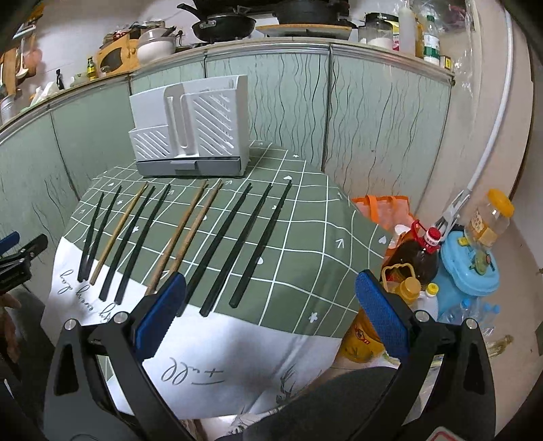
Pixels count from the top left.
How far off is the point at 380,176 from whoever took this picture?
68.3 cm
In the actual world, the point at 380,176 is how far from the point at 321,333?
63.7 cm
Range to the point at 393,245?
52.5 cm
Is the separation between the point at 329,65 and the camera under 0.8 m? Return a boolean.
true
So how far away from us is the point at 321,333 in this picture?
23.9 cm
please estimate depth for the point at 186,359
14.5 cm
